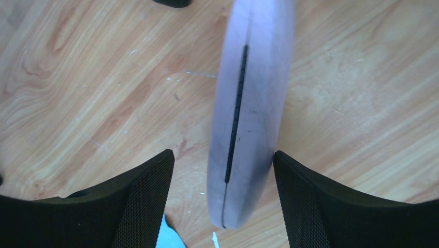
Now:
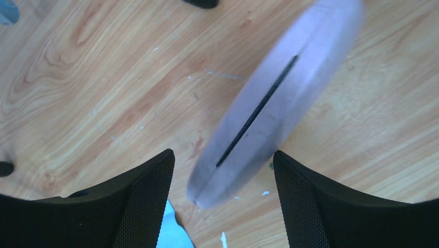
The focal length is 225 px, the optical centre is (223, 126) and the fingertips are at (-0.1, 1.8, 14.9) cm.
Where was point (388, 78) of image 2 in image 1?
[366, 68]
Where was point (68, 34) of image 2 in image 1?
[44, 41]
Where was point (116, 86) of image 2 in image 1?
[97, 92]
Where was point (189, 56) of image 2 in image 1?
[167, 57]
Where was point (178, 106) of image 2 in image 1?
[160, 108]
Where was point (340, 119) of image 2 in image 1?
[321, 112]
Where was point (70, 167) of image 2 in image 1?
[58, 176]
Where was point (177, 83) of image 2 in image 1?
[157, 85]
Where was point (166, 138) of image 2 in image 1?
[151, 141]
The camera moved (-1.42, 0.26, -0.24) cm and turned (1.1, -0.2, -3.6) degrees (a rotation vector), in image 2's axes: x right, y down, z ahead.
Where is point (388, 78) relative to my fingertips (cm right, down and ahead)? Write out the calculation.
In image 1: (366, 68)
Lens distortion: small
Corrected for the turn = (366, 68) rotated by (-1.1, 0.2, 3.6) degrees = (370, 82)
Disparity in x = 370 - 388 = -18 px
Pixels from centre = 370 - 223 = 147 px
Depth = (focal length * move right - pixels from centre * move ahead) / disparity = (225 * (-1.42) - 147 * (-0.24)) / (-18) = (-319.5 - (-35.28)) / (-18) = -284.22 / (-18) = 15.8 cm
Right of the camera ≈ 11.8 cm
Down from the camera ≈ -3.4 cm
From the fingertips = (right, down, depth) - fingertips = (11.8, -3.4, 15.8) - (-0.1, 1.8, 14.9) = (11.9, -5.2, 0.9) cm
Would closing now pinch that exact spot? no
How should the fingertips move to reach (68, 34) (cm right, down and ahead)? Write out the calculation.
In image 1: (44, 41)
Lens distortion: small
Corrected for the turn = (44, 41) rotated by (-1.1, 0.2, 3.6) degrees = (52, 35)
Disparity in x = 52 - 68 = -16 px
Pixels from centre = 52 - 223 = -171 px
Depth = (focal length * move right - pixels from centre * move ahead) / disparity = (225 * (-1.42) - (-171) * (-0.24)) / (-16) = (-319.5 - 41.04) / (-16) = -360.54 / (-16) = 22.5 cm
Right of the camera ≈ -15.8 cm
Down from the camera ≈ -9.4 cm
From the fingertips = (right, down, depth) - fingertips = (-15.8, -9.4, 22.5) - (-0.1, 1.8, 14.9) = (-15.7, -11.2, 7.6) cm
Would closing now pinch that exact spot? no
